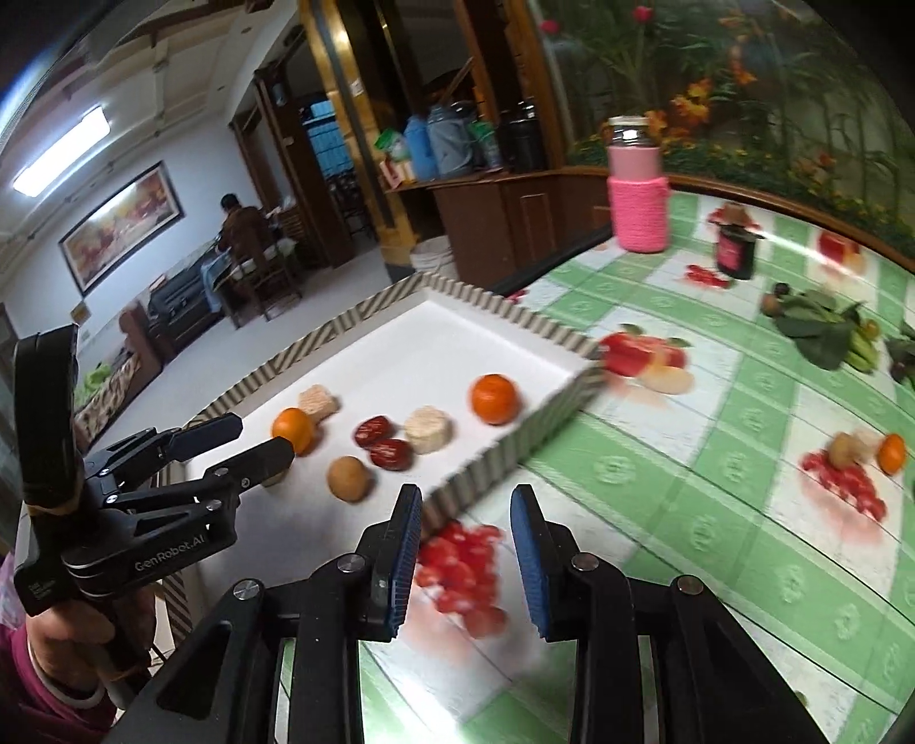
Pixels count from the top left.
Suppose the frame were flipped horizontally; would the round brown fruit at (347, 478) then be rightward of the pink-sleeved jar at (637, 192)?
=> Yes.
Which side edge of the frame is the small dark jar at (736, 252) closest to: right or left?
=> Right.
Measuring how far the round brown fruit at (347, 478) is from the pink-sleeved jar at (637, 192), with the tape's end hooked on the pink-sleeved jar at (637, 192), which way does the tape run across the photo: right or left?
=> Left.
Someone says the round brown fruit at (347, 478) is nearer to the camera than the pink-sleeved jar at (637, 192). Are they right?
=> Yes.
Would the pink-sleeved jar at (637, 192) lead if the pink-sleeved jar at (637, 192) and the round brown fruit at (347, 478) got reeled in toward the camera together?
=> No.
